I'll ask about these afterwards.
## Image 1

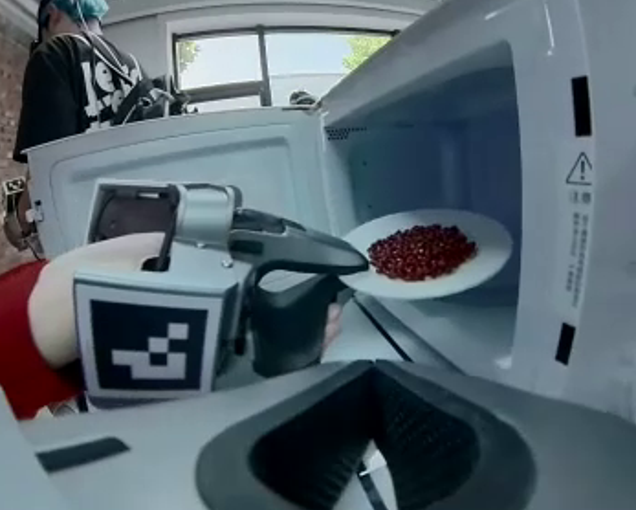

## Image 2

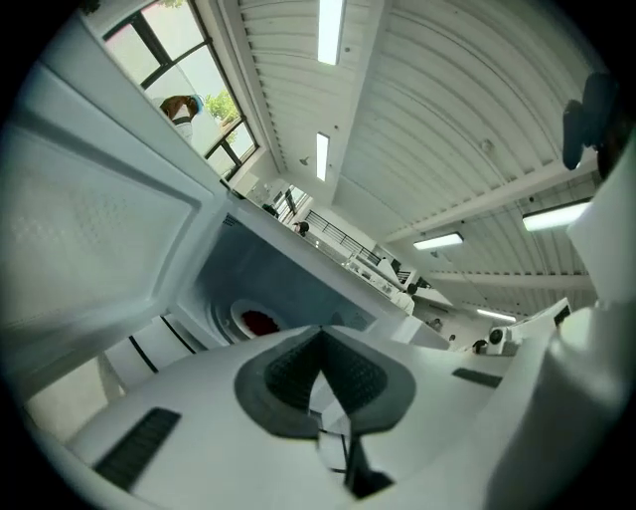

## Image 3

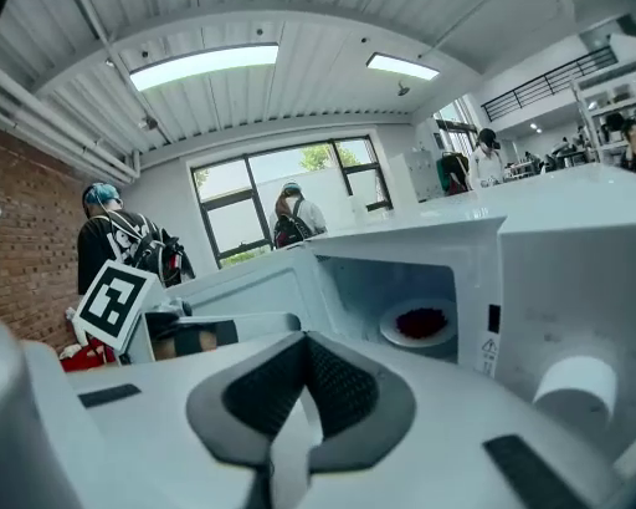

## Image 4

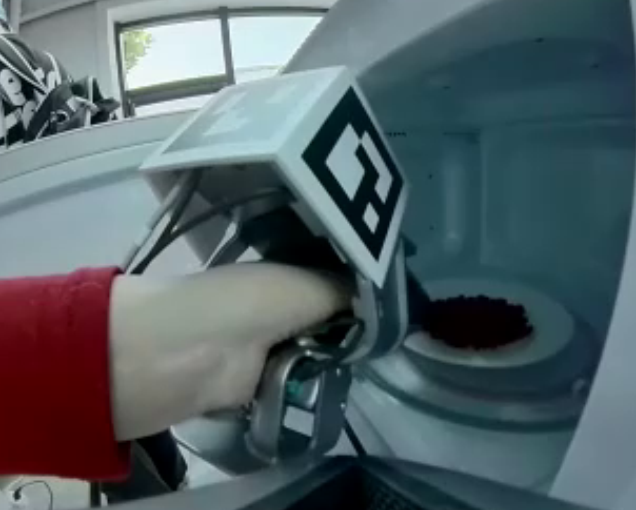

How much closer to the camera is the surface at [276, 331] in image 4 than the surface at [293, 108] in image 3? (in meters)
1.93 m.

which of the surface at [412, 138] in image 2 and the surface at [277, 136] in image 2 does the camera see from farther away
The surface at [277, 136] in image 2.

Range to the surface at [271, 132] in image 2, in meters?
2.31 m.

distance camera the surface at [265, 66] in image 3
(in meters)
1.21 m.

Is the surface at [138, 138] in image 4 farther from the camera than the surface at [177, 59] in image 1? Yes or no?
No.

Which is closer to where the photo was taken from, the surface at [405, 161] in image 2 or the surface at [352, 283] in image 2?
The surface at [352, 283] in image 2.

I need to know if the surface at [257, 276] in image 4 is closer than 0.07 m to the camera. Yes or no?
No.

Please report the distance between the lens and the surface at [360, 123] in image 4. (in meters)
0.11 m.

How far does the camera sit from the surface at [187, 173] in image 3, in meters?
1.99 m.

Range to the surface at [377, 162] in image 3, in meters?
2.99 m.

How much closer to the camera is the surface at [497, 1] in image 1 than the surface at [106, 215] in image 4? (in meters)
0.15 m.

